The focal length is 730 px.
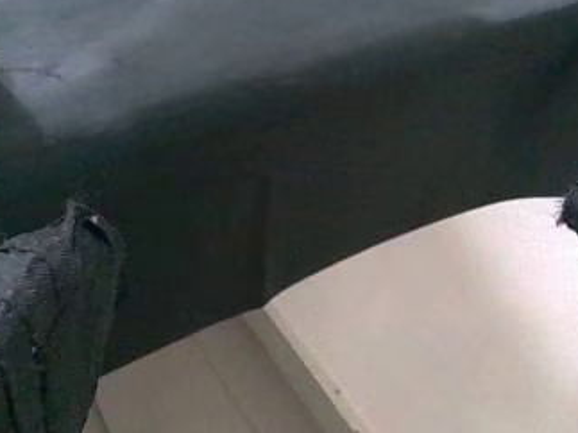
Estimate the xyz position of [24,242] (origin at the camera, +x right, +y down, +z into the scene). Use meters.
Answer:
(-0.033, 0.003, 0.092)

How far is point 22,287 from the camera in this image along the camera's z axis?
0.078 metres

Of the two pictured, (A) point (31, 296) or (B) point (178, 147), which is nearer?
(A) point (31, 296)

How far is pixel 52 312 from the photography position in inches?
3.18

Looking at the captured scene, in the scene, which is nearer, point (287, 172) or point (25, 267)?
point (25, 267)

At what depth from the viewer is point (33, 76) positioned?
0.261m

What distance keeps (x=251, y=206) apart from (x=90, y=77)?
0.085m

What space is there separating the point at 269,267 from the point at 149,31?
0.117m

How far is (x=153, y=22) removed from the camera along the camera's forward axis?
29.5cm

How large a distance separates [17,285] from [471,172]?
0.320 metres

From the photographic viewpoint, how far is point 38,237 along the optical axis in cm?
9.4

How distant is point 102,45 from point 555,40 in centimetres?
21.8

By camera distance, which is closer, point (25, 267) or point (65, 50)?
point (25, 267)

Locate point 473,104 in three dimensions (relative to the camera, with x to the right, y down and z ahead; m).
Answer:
(0.089, -0.054, 0.347)

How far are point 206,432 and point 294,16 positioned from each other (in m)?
0.659

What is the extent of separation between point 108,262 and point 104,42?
0.203 metres

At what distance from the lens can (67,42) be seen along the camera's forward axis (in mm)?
278

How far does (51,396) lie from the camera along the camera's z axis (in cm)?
8.1

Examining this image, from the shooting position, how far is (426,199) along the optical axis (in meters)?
0.368

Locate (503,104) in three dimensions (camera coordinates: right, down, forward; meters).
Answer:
(0.107, -0.056, 0.358)

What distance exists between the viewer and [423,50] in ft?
1.047
